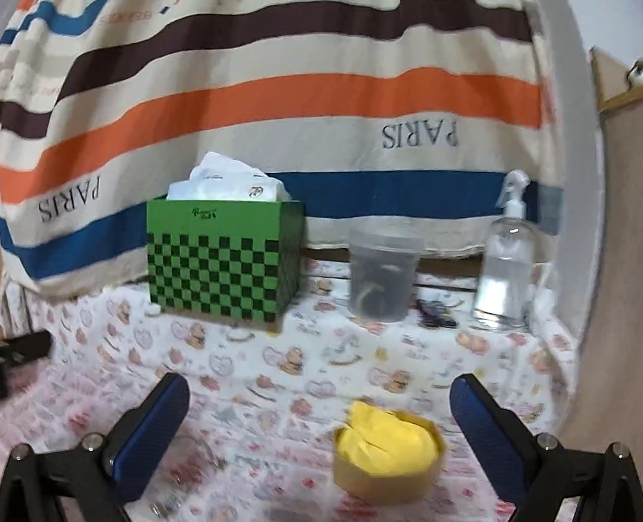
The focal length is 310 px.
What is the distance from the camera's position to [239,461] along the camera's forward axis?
0.28 metres

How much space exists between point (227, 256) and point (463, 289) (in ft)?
1.13

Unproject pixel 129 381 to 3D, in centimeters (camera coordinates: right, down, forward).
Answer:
(-30.1, 18.1, 38.6)

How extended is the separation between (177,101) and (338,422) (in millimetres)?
492

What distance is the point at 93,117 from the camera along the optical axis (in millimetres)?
328

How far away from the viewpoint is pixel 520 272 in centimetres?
34.9

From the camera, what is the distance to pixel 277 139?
40.4 centimetres

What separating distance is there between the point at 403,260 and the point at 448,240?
0.09 m

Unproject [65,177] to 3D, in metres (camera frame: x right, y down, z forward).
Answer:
(-0.380, -0.135, 0.330)

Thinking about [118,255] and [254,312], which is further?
[118,255]

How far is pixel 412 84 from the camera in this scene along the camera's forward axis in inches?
13.78

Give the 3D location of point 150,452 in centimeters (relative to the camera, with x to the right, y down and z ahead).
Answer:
(-4.8, 5.2, 6.3)

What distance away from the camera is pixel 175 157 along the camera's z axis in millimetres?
392

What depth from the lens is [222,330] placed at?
368 millimetres

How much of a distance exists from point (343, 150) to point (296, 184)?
0.08 metres

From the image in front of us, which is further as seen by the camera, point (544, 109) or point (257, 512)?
point (544, 109)

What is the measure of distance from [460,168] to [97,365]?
64.2 centimetres

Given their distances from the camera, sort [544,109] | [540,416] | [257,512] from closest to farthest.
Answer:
[257,512] < [544,109] < [540,416]

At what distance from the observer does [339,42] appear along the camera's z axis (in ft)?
1.18

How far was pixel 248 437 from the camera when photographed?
31.8cm

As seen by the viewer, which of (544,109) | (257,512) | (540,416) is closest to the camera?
(257,512)

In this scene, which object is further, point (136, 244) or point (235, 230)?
point (136, 244)

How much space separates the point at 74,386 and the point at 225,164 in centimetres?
41.5
